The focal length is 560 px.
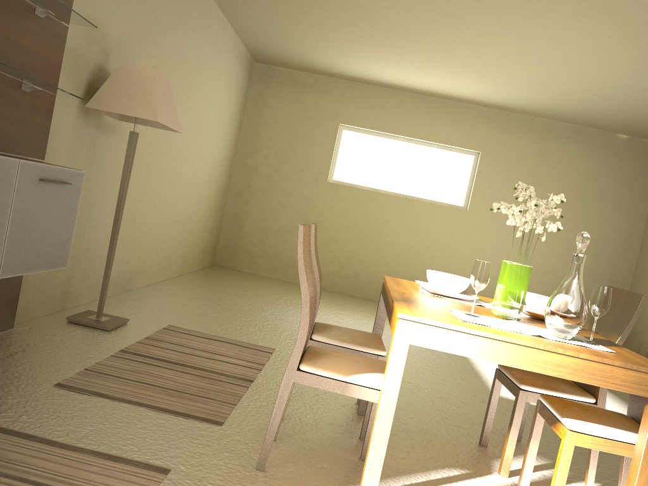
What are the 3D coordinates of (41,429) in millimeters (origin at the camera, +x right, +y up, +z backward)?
(-1131, -749, -2247)

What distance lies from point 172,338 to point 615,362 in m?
2.88

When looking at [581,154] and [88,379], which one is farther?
[581,154]

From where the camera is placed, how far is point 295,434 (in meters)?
2.74

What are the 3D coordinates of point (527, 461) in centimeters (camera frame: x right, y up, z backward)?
(94, -101, -259)

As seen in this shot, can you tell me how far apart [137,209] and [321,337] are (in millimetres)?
2831

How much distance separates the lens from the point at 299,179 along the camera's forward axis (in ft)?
26.5

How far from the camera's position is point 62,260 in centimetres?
315

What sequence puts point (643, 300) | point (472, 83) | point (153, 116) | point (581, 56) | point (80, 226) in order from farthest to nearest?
point (472, 83), point (581, 56), point (80, 226), point (153, 116), point (643, 300)

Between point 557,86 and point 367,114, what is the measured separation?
2630mm

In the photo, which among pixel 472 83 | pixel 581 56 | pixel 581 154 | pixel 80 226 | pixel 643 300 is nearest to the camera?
pixel 643 300

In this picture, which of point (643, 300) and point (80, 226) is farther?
point (80, 226)

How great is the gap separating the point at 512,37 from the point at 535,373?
3.38 meters

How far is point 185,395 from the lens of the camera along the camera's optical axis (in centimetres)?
293

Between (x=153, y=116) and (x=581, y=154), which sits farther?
(x=581, y=154)

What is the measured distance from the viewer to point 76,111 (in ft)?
12.1

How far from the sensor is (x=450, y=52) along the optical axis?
585 centimetres

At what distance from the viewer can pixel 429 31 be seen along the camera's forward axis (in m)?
5.39

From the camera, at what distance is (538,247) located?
787cm

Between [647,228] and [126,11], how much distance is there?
7024mm

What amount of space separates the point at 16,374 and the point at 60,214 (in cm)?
85

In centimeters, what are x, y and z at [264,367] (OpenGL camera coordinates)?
(-40, -83, -373)

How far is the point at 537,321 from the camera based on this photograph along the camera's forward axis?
8.68ft
